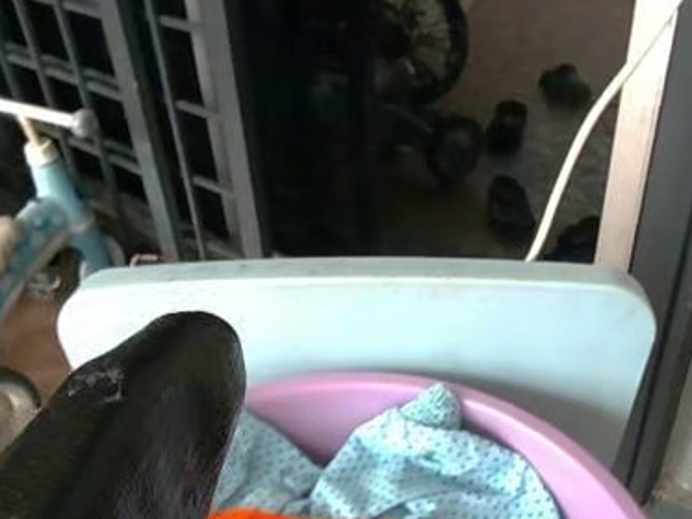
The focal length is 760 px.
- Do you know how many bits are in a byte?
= Eight
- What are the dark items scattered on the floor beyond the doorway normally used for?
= Wearing on the feet
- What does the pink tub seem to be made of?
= It seems to be made of plastic.
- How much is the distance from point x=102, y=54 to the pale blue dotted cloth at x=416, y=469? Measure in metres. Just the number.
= 1.08
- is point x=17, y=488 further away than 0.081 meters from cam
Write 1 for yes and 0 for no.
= 0
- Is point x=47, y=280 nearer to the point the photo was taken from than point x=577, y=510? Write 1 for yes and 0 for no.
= 0
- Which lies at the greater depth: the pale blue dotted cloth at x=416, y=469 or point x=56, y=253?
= point x=56, y=253
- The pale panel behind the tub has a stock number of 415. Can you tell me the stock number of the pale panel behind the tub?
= 415
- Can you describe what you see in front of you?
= I see a pink tub holding patterned cloth, with a pale rounded panel behind it, a dark metal grille to the left, and a dark doorway with footwear on the floor beyond.
